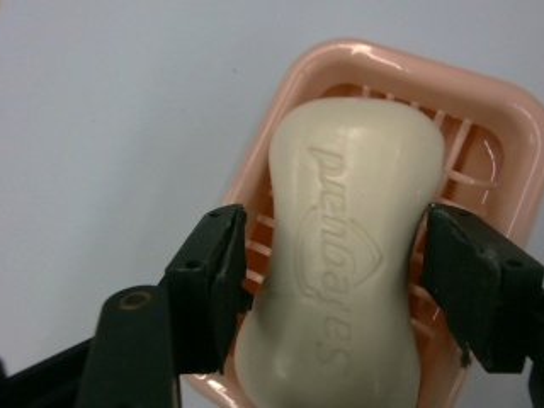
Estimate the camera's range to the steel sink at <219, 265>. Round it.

Steel sink not visible

How far is the spot at <33, 192> away from the spot at <62, 28>? A rough figure will do.

90mm

Can you see the soap? Reply YES or NO.

YES

I'm trying to tell which is farther from the camera, the spot at <300, 374> or the spot at <252, 262>.

The spot at <252, 262>

